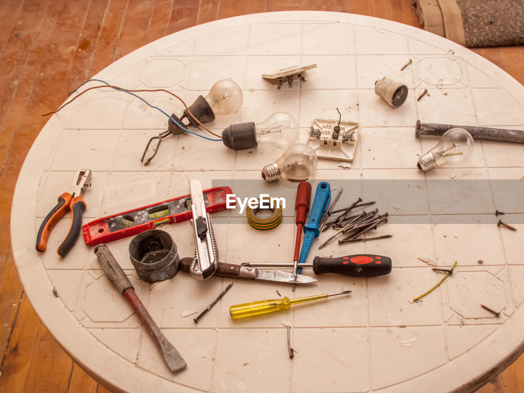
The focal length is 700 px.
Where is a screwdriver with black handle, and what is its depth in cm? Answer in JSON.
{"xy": [341, 265], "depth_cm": 96.1}
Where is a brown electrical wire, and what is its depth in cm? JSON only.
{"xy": [134, 91], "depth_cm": 119.7}
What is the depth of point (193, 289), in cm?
97.9
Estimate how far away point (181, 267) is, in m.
0.984
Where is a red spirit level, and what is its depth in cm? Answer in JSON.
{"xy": [150, 217], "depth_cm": 103.7}
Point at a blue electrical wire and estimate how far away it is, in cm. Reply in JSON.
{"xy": [149, 104], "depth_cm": 117.7}
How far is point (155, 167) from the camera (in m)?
1.101
